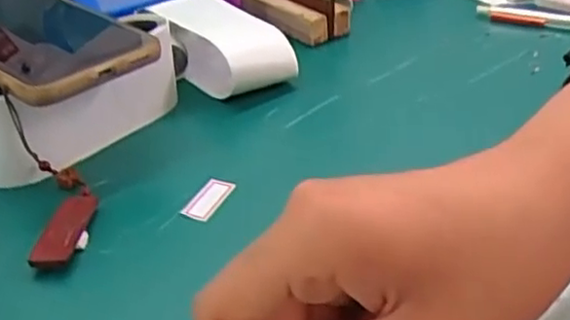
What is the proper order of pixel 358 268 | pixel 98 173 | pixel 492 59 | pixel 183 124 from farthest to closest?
1. pixel 492 59
2. pixel 183 124
3. pixel 98 173
4. pixel 358 268

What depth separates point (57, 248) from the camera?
1.039 feet

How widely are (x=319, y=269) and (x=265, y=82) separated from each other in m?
0.274

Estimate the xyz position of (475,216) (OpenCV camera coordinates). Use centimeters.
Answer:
(5.9, 1.7, 20.8)

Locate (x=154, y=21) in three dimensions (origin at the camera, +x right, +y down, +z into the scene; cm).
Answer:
(-8.1, -8.6, 42.5)

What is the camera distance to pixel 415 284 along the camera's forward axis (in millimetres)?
202

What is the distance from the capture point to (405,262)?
20.0 centimetres

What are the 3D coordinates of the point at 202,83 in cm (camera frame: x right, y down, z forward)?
(-5.6, -5.3, 46.8)

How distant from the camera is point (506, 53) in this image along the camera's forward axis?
49.4cm

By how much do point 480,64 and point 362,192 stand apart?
31.4cm

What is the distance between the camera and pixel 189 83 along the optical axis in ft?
1.535

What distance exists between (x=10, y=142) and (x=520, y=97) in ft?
1.058

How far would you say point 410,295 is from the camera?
8.04 inches

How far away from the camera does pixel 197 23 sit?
0.453 meters

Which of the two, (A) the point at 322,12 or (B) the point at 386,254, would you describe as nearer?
(B) the point at 386,254

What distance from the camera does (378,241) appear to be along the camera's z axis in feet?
0.654

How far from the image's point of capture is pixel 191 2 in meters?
0.493

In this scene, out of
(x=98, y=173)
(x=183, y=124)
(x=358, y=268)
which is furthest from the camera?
(x=183, y=124)

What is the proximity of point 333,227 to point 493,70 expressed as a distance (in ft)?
1.045

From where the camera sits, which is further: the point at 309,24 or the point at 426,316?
the point at 309,24

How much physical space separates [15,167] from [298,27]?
23.5cm

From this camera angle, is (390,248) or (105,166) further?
(105,166)

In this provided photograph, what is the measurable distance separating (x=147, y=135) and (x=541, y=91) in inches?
10.39
